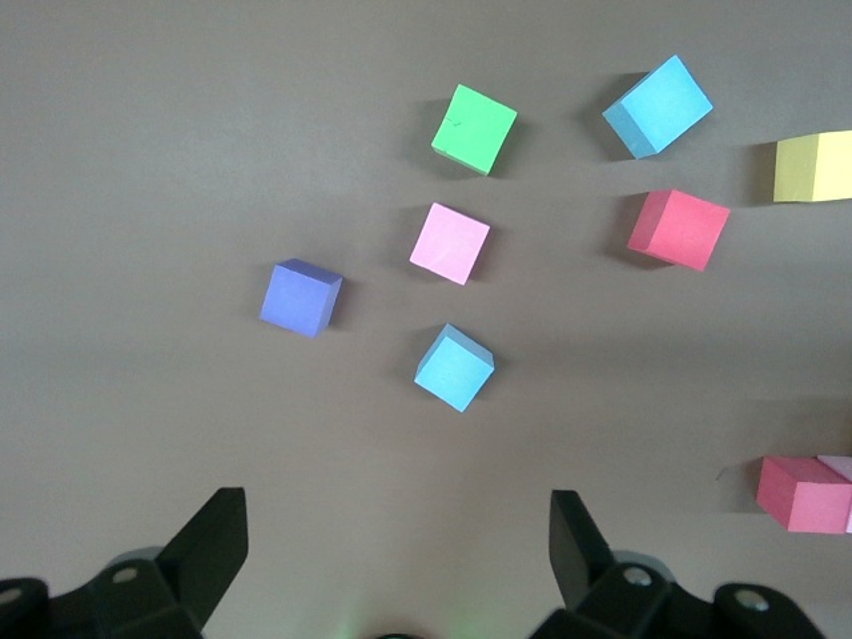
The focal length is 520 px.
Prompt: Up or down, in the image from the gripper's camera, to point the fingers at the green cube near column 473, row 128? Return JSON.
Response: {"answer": "up"}

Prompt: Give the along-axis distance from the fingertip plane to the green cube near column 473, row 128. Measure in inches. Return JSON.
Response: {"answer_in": 13.0}

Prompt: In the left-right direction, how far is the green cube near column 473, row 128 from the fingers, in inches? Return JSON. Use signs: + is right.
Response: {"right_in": 1.9}

